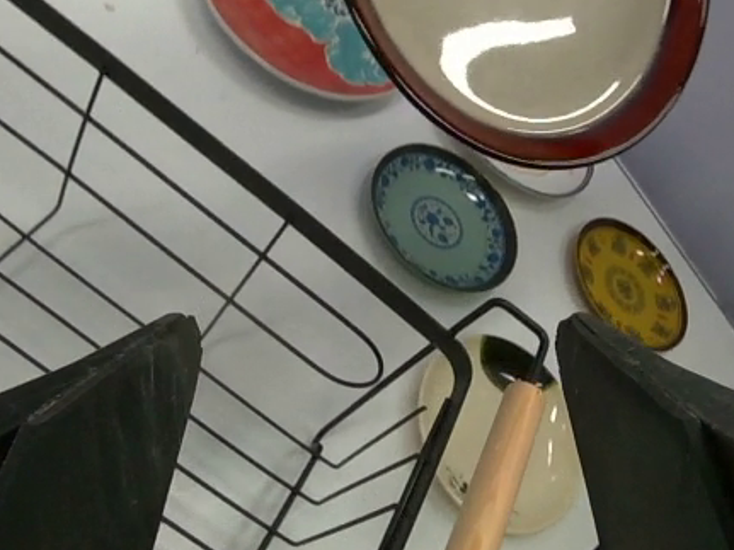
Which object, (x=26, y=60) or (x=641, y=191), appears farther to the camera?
(x=641, y=191)

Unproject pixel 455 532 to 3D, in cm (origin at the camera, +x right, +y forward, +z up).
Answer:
(3.2, 24.4, -9.3)

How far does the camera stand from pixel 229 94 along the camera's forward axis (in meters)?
0.541

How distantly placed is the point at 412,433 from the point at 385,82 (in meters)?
0.325

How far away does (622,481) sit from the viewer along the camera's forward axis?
106 mm

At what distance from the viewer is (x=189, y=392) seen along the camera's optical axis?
0.146 m

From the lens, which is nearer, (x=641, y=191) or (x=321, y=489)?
(x=321, y=489)

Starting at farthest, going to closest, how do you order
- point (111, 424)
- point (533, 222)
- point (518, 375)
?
point (533, 222) > point (518, 375) > point (111, 424)

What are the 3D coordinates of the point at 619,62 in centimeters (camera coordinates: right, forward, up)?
(11.7, 30.0, 9.9)

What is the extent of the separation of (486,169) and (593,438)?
0.551 metres

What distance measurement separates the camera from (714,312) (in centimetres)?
73.2

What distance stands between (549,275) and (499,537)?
41.4cm

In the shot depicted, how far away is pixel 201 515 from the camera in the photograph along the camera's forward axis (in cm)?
38.2

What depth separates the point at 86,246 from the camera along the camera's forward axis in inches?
16.74

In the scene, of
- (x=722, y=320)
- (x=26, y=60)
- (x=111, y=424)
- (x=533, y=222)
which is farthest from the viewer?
(x=722, y=320)

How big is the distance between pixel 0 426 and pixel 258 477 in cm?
33.9

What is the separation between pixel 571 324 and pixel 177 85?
0.454 m

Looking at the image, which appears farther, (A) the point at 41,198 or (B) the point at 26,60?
(B) the point at 26,60

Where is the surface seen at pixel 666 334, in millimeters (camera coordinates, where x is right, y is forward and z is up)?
(301, 654, -60)

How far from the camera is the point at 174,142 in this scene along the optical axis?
49.4 cm

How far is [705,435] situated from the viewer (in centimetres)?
7.7

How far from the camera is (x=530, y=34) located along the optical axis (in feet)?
0.938

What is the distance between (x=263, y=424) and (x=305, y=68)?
0.314 meters
